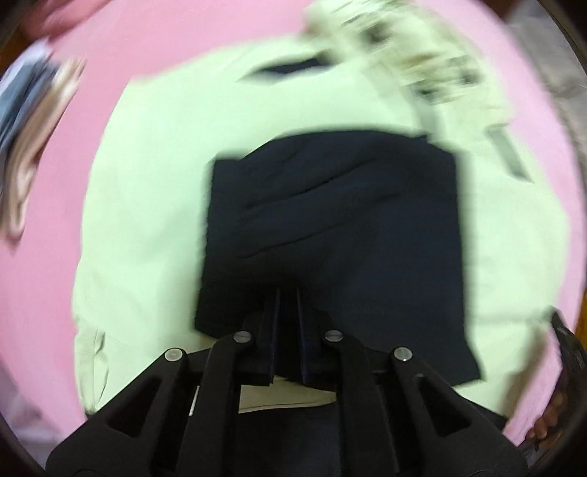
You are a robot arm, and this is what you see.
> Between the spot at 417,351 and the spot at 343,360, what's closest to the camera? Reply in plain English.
Out of the spot at 417,351 and the spot at 343,360, closest to the camera is the spot at 343,360.
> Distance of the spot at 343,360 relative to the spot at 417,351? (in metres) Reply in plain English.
The Euclidean distance from the spot at 417,351 to the spot at 343,360 measures 0.096 meters.
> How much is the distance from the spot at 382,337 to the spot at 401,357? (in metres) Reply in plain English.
The spot at 401,357 lies at a distance from the spot at 382,337 of about 0.063 meters.
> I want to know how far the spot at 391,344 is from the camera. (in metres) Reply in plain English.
The spot at 391,344 appears at a camera distance of 0.118 meters.
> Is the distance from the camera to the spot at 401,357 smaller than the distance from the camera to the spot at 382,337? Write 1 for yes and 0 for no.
1
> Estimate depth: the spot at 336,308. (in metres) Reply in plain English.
Along the camera's viewing axis, the spot at 336,308 is 0.122 meters out.
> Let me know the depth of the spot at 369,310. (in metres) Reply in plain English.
From the viewpoint of this photo, the spot at 369,310 is 0.122 meters away.
